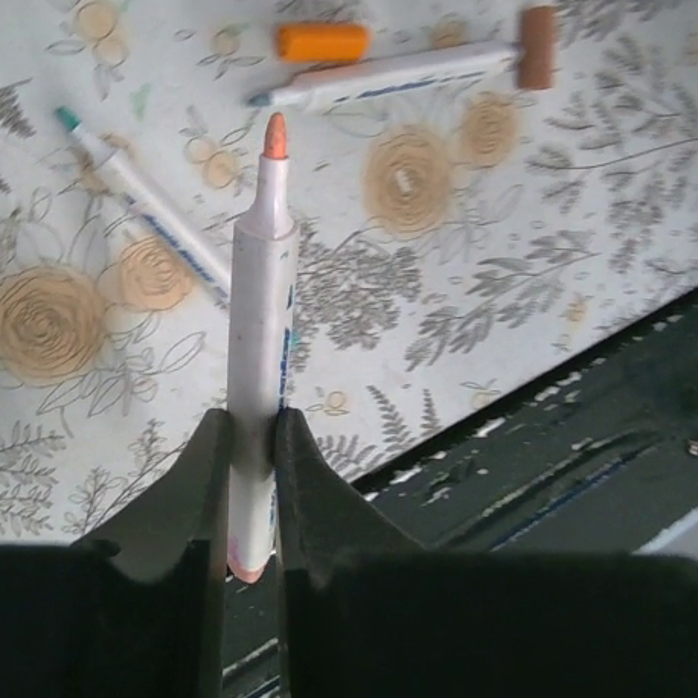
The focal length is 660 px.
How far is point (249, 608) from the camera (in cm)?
27.4
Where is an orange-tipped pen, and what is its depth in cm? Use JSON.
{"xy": [278, 134], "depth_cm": 11.4}
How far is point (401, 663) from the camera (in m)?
0.031
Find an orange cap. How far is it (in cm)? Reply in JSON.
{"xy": [308, 41], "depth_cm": 22.3}
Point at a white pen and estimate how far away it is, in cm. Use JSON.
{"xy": [264, 262], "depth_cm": 12.2}
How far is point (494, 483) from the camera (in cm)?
30.8
